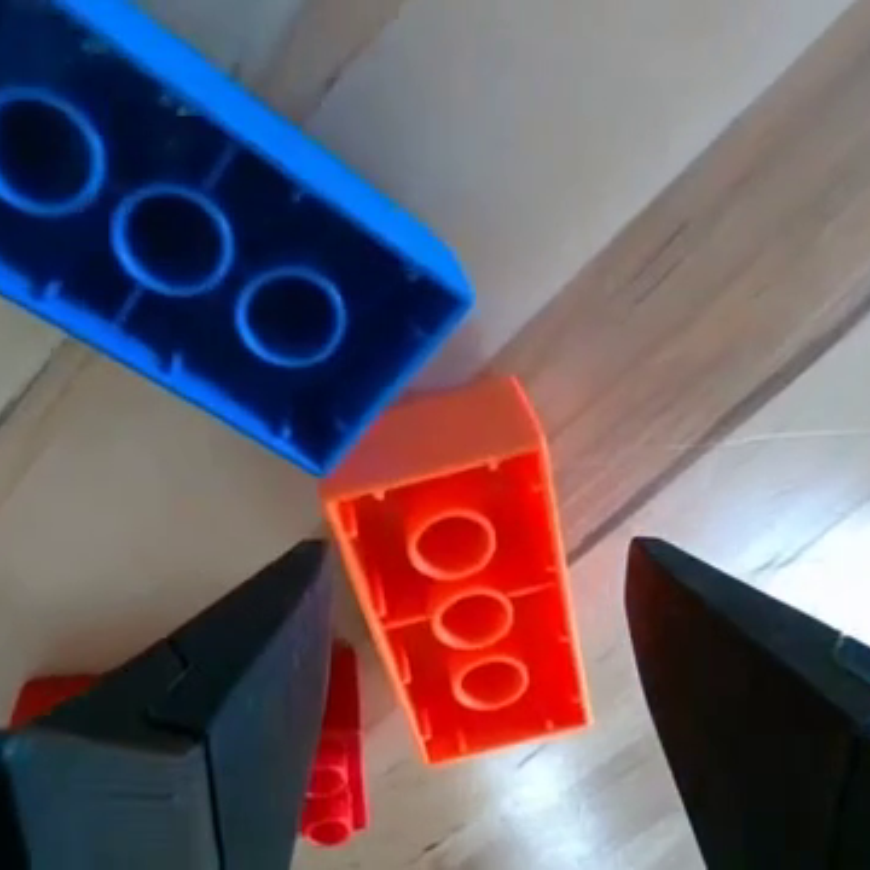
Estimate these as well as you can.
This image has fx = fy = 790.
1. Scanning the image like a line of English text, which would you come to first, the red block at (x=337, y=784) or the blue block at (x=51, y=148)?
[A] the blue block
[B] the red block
[A] the blue block
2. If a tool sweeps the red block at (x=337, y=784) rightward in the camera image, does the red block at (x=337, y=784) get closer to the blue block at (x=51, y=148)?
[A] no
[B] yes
[A] no
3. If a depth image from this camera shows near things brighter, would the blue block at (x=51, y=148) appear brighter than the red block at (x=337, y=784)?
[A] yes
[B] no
[A] yes
